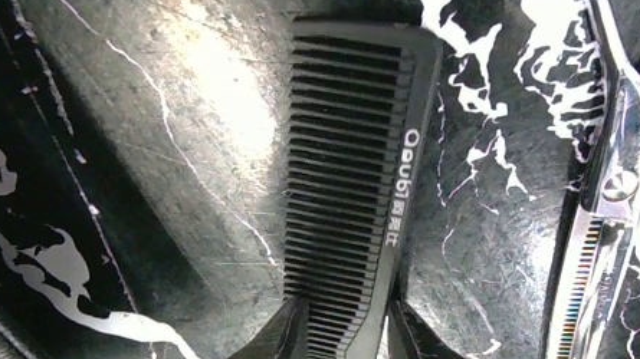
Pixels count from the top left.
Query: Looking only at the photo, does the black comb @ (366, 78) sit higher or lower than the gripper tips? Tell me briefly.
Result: The black comb @ (366, 78) is higher in the photo.
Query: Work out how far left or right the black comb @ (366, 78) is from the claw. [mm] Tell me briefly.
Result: Best guess: 4 mm to the right.
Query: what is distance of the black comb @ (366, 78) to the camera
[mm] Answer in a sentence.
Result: I'd estimate 112 mm.
